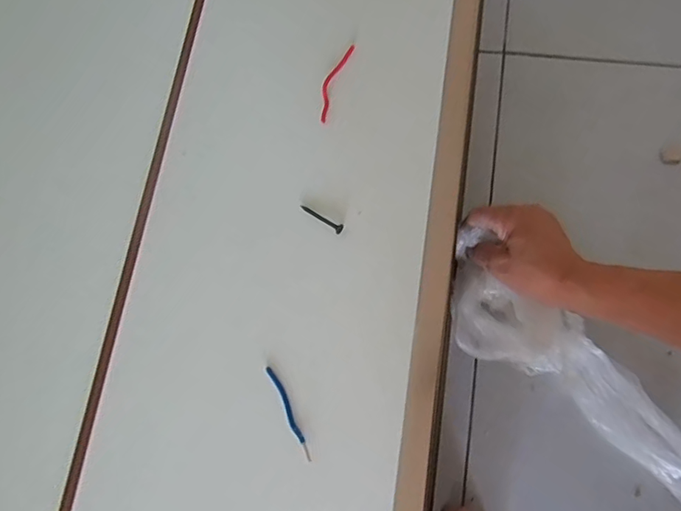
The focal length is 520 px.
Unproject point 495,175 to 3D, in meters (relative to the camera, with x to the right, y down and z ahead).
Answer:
(0.178, -0.090, 0.561)

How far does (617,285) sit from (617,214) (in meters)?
0.192

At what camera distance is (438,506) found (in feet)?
1.634

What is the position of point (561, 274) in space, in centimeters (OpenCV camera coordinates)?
(18.0, 1.5, 39.8)

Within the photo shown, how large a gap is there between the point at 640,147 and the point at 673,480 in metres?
0.337

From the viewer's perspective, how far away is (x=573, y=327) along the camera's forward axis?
0.460 m

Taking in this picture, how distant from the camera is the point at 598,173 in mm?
535

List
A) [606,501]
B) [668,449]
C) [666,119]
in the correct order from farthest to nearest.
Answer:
[666,119] > [606,501] > [668,449]

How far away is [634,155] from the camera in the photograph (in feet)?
1.736

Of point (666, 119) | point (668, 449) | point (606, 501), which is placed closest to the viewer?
point (668, 449)

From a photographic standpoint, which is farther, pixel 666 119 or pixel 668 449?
pixel 666 119

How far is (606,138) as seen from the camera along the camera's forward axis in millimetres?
542

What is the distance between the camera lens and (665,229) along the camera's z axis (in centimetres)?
50.8

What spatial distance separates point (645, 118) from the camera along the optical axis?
53.7cm

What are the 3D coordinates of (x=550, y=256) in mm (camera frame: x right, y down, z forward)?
(174, 1, 406)

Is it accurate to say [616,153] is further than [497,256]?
Yes

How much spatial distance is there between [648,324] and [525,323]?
0.124m

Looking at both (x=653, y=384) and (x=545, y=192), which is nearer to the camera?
(x=653, y=384)

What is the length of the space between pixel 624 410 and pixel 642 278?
0.495ft

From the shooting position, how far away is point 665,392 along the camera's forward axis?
1.549 feet

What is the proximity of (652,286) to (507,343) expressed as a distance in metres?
0.147

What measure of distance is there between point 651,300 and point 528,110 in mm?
293

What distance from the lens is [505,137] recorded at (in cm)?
56.2
